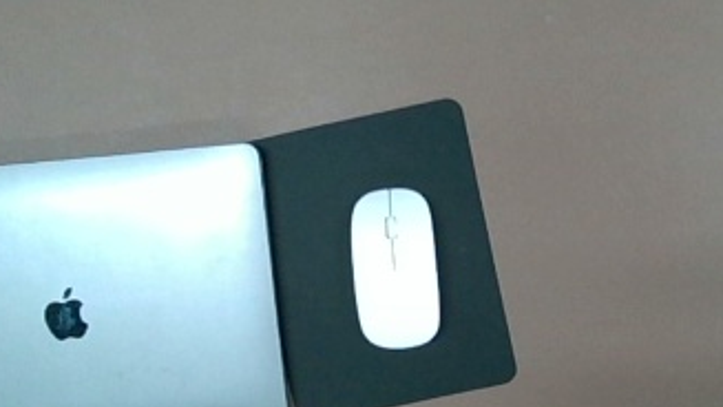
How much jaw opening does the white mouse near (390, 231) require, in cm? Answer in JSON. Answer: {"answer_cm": 5.7}
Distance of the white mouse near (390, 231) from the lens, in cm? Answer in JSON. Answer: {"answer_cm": 59.9}
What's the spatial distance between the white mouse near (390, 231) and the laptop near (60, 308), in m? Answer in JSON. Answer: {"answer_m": 0.240}
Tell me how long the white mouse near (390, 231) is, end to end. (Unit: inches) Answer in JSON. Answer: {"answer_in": 4.5}
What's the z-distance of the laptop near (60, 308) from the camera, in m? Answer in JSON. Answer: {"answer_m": 0.604}
